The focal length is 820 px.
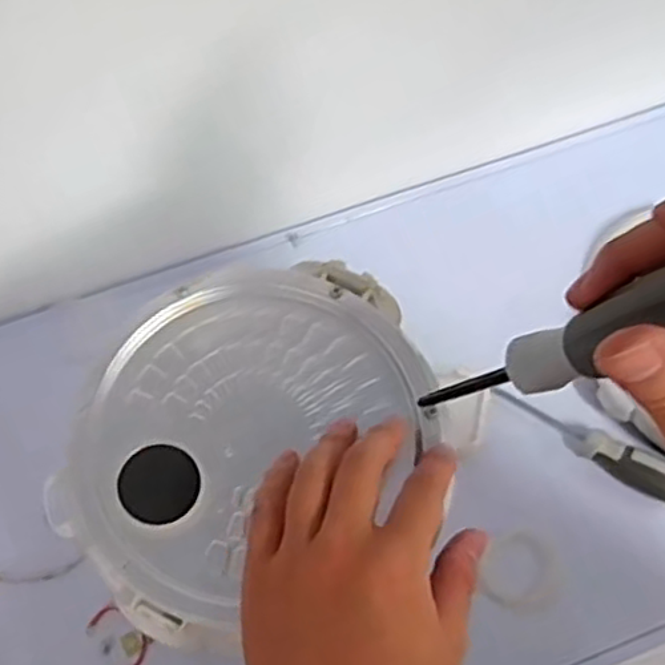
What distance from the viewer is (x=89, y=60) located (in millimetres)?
780

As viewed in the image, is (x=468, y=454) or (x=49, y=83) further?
(x=49, y=83)

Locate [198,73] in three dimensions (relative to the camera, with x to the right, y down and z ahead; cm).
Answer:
(-13.1, -25.2, 81.1)

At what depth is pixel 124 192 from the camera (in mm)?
825

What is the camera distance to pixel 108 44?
786mm

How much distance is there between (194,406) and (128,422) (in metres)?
0.035

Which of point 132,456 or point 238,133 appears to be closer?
point 132,456

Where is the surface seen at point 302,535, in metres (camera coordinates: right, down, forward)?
(-0.013, 0.090, 0.360)

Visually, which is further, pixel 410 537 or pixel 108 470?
pixel 108 470

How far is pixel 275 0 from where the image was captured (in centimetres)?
80.1

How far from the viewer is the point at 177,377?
1.441ft

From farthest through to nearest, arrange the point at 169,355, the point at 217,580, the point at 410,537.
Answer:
the point at 169,355, the point at 217,580, the point at 410,537

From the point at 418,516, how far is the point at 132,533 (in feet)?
0.469

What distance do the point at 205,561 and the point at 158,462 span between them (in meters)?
0.057

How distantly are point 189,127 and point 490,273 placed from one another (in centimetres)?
32.9

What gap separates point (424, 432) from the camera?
428mm

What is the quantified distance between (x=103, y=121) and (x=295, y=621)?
1.961 ft

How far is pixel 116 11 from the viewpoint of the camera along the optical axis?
0.783m

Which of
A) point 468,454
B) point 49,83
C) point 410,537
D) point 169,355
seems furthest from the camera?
point 49,83

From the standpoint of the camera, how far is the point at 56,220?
2.659ft

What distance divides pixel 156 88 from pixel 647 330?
2.172 ft

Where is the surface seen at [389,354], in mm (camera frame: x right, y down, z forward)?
(30, 12, 444)

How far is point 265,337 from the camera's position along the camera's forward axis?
1.475 ft
